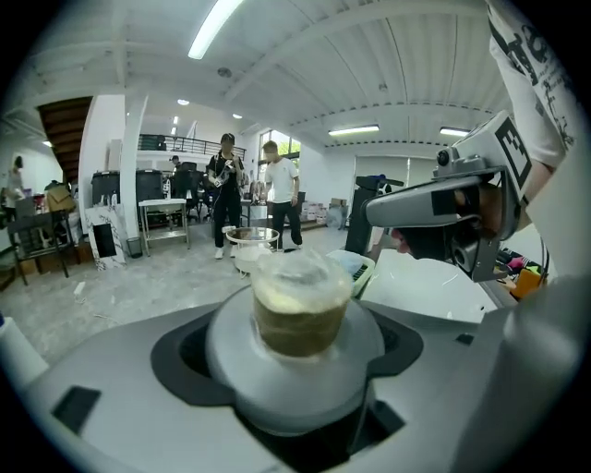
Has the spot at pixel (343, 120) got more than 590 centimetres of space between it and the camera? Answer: no
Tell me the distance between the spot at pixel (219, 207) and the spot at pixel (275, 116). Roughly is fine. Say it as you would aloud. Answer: three hundred twenty-six centimetres
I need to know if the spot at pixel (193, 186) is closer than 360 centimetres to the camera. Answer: yes
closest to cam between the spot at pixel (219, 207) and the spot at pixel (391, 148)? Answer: the spot at pixel (219, 207)
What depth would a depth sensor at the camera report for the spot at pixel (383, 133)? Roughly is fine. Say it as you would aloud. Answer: three hundred nineteen centimetres
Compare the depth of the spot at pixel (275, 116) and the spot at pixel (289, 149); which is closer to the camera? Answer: the spot at pixel (275, 116)
